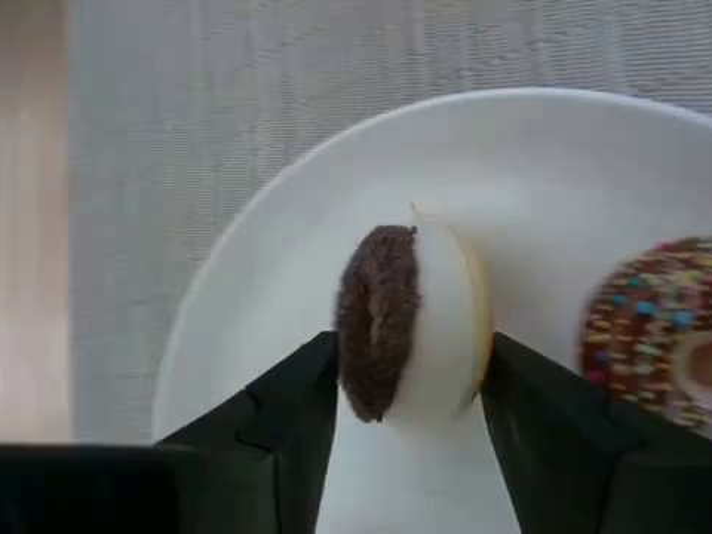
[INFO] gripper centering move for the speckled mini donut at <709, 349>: Right 2.0 in and up 0.6 in
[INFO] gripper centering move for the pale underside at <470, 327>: Right 0.4 in and up 0.6 in
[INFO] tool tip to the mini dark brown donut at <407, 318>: 1.0 in
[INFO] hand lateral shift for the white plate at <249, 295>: Left 1.7 in
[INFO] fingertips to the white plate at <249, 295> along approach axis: 1.6 in
